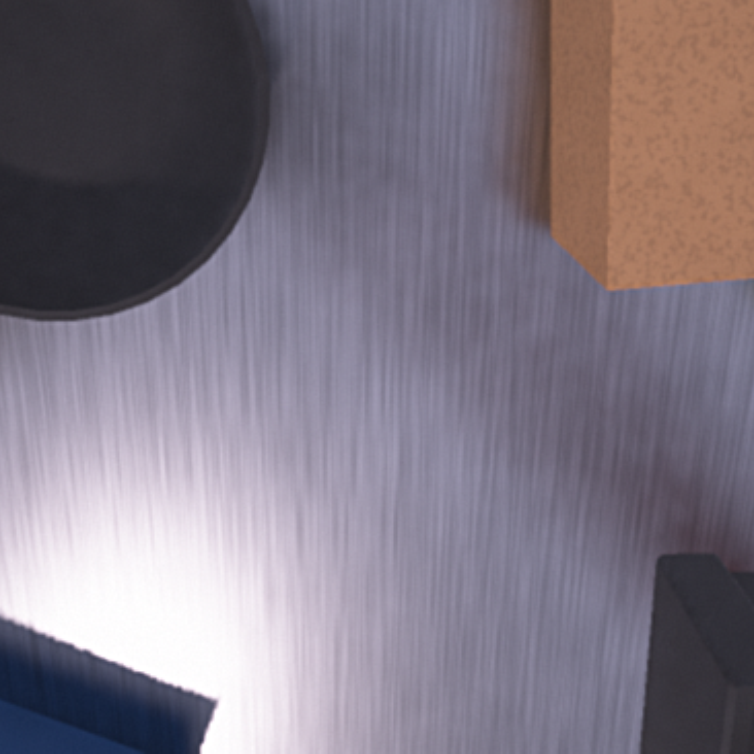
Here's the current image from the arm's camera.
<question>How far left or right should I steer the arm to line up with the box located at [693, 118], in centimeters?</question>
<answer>To be in line with the box located at [693, 118], the fingertips should slide 9.2 cm right.</answer>
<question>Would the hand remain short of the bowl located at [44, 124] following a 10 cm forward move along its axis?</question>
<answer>yep</answer>
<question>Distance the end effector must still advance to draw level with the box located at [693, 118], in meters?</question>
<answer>The forward offset of the box located at [693, 118] from the gripper's fingertips along the gripper's pointing direction is 0.155 m.</answer>
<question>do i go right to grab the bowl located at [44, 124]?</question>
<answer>nope</answer>
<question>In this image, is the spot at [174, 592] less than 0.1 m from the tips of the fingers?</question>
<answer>nope</answer>
